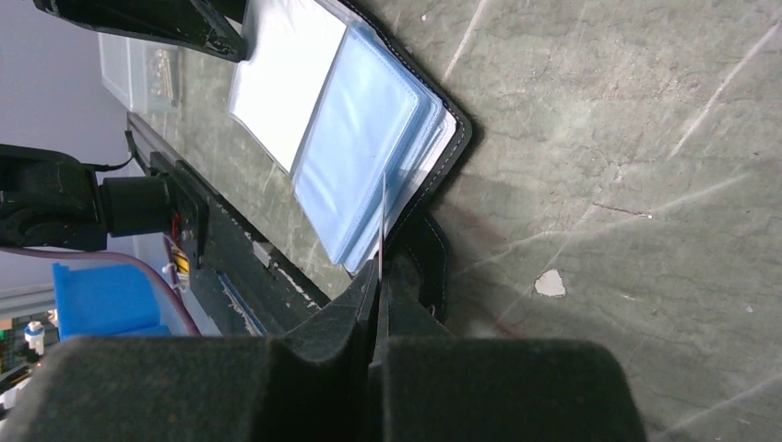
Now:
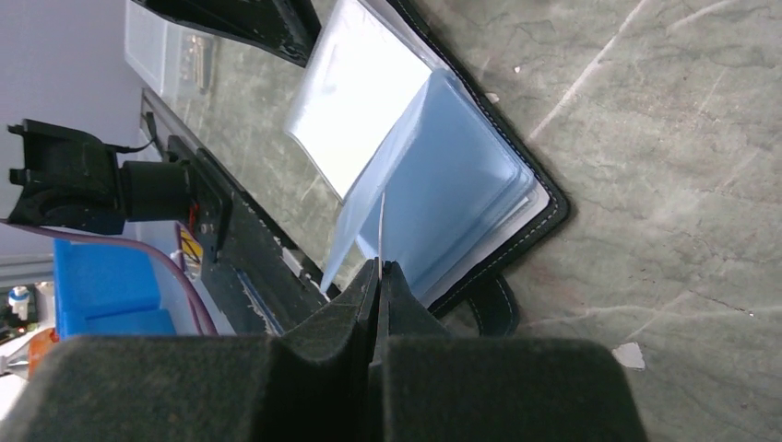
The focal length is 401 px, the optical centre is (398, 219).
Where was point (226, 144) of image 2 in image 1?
[198, 150]
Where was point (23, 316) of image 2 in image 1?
[40, 351]
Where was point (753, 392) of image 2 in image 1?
[660, 296]
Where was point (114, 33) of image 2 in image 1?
[94, 61]
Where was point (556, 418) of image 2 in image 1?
on the gripper
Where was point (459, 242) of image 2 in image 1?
[390, 198]
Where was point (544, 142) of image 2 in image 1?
[454, 83]
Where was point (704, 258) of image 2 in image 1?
[602, 168]
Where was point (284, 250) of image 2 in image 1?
[254, 244]
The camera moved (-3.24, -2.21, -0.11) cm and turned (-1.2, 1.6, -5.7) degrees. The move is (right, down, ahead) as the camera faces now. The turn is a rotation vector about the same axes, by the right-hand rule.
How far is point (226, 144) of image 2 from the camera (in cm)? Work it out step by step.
Match in image 1: (198, 150)
Lens distortion: small
Without the rotation = (198, 150) rotated by (1.2, -1.6, 5.7) degrees = (191, 120)
Parallax in x = 191 - 226 = -35 px
Pixels from centre = 191 - 398 = -207 px
Depth = (focal length * move right - pixels from centre * move ahead) / parallax = (401 * (-3.24) - (-207) * (-0.11)) / (-35) = (-1299.24 - 22.77) / (-35) = -1322.01 / (-35) = 37.8 cm
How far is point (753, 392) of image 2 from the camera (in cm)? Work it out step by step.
Match in image 1: (660, 296)
Lens distortion: small
Without the rotation = (660, 296) rotated by (1.2, -1.6, 5.7) degrees = (635, 311)
Parallax in x = 635 - 753 = -118 px
Pixels from centre = 635 - 398 = 237 px
Depth = (focal length * move right - pixels from centre * move ahead) / parallax = (401 * (-3.24) - 237 * (-0.11)) / (-118) = (-1299.24 - (-26.07)) / (-118) = -1273.17 / (-118) = 10.8 cm
